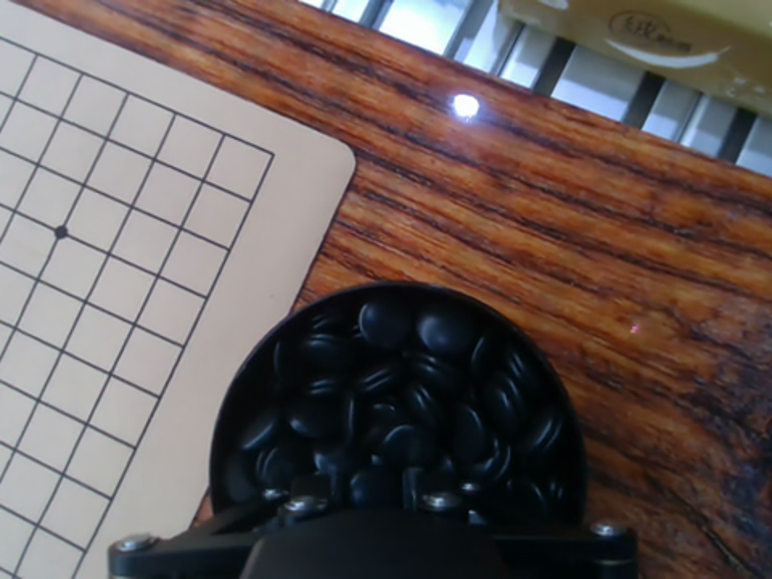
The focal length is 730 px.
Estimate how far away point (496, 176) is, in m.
0.304
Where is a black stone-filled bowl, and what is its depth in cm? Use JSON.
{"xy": [398, 388], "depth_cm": 25.9}
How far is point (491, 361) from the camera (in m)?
0.253
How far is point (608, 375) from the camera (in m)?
0.291
